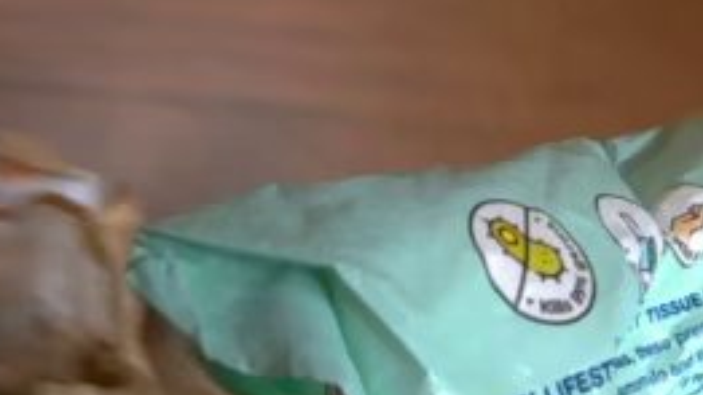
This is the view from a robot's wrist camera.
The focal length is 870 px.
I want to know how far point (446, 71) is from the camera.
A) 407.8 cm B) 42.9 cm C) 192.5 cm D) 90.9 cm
B
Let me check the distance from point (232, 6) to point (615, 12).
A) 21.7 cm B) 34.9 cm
A
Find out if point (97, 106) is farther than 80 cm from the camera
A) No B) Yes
A
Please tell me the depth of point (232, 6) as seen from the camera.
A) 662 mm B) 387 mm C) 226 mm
B
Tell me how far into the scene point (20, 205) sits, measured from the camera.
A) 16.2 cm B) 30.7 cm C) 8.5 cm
B
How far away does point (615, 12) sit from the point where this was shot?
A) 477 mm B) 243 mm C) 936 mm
A
